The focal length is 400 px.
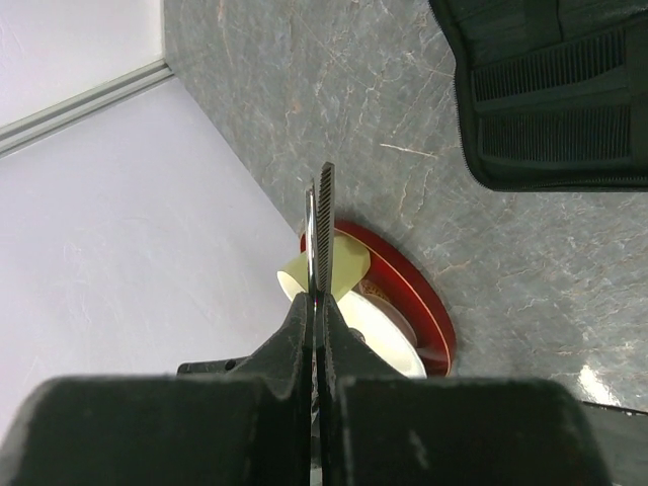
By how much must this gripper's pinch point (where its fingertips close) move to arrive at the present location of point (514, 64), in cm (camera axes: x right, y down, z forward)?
(12.3, -13.3, 9.7)

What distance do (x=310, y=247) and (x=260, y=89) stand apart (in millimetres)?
443

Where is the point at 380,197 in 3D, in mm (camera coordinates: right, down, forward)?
(67, -53, 457)

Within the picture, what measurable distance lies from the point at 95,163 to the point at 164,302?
0.28m

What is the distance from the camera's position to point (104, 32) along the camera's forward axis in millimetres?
599

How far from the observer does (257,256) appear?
30.28 inches

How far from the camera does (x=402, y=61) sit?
12.66 inches

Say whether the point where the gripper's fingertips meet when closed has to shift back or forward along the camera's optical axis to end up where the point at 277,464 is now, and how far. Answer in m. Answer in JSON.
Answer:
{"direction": "back", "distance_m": 0.098}

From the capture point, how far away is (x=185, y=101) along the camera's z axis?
77.9cm

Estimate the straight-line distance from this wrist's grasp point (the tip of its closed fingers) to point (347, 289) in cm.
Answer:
37.3

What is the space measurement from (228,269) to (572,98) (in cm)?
62.4

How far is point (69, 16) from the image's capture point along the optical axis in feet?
1.75

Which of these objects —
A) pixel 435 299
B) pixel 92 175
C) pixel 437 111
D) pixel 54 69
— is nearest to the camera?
pixel 437 111

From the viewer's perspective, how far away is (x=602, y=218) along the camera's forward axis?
0.27m

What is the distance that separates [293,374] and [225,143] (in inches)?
30.45

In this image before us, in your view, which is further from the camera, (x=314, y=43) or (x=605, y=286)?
(x=314, y=43)

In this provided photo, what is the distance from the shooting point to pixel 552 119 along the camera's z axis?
24.0 centimetres

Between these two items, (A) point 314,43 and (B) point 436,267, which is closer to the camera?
(A) point 314,43

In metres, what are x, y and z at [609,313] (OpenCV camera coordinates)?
(0.231, 0.056, 0.315)

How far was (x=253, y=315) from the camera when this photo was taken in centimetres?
74.4

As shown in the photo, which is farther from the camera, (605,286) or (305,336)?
(605,286)

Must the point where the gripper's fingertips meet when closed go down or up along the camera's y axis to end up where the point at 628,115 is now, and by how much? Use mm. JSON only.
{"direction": "up", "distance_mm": 89}

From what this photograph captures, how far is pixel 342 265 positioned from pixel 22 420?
0.48m

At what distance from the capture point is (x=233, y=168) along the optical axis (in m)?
0.79

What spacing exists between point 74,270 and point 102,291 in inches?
2.20

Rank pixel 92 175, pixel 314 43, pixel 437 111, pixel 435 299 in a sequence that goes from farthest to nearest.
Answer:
pixel 92 175
pixel 435 299
pixel 314 43
pixel 437 111

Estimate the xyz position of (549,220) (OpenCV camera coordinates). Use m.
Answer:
(0.177, -0.019, 0.306)
